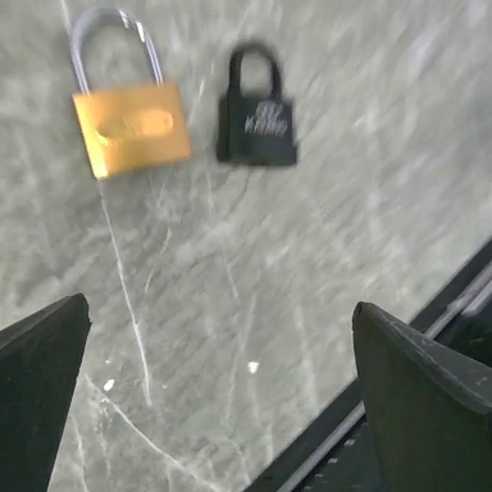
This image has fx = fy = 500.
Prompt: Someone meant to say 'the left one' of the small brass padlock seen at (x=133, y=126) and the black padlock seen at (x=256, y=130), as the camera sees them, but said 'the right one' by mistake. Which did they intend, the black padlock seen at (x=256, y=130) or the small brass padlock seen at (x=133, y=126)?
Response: the small brass padlock

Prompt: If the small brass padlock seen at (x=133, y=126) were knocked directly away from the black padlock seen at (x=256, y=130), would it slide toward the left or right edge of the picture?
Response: left

